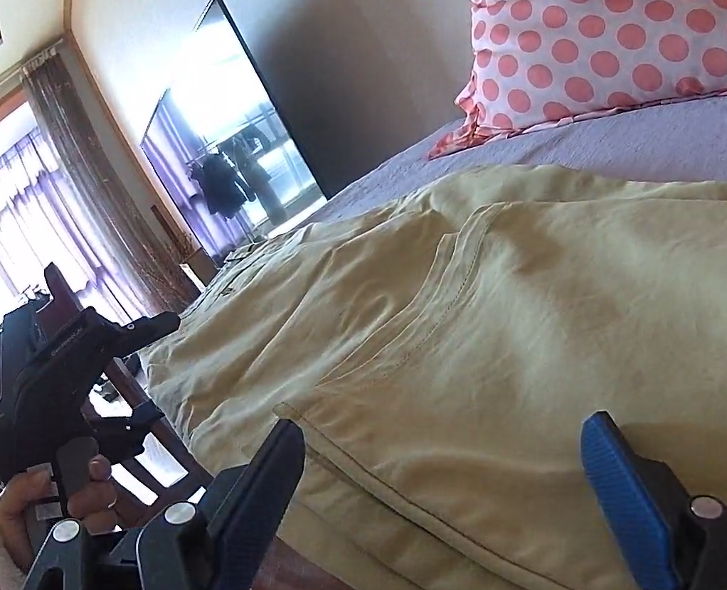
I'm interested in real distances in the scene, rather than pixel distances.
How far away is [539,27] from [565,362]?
403 mm

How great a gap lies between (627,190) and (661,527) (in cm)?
18.9

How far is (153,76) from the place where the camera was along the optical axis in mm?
1598

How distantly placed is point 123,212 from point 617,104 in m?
3.34

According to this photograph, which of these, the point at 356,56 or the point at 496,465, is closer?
the point at 496,465

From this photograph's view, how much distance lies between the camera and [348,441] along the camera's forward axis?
15.0 centimetres

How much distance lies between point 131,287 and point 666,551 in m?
3.69

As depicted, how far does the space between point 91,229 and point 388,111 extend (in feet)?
10.30

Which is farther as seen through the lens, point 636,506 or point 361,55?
point 361,55

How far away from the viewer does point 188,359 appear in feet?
1.05

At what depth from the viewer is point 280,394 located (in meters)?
0.21

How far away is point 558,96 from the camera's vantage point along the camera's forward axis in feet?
1.25

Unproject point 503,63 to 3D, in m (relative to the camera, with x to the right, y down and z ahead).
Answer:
(0.144, -0.260, 0.420)

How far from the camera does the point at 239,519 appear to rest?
0.265ft

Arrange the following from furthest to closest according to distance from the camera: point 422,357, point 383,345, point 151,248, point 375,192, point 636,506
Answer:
point 151,248
point 375,192
point 383,345
point 422,357
point 636,506

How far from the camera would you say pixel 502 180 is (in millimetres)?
265

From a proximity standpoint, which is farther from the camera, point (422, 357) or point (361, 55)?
point (361, 55)

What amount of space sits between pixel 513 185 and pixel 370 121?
75.6 centimetres

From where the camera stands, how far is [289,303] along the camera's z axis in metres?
0.30

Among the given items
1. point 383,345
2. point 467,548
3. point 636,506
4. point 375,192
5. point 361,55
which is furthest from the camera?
point 361,55

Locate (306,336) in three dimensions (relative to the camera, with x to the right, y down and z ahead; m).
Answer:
(-0.033, 0.023, 0.249)

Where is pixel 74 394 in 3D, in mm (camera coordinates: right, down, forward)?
(-196, 62, 240)

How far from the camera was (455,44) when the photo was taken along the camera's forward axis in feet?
2.14
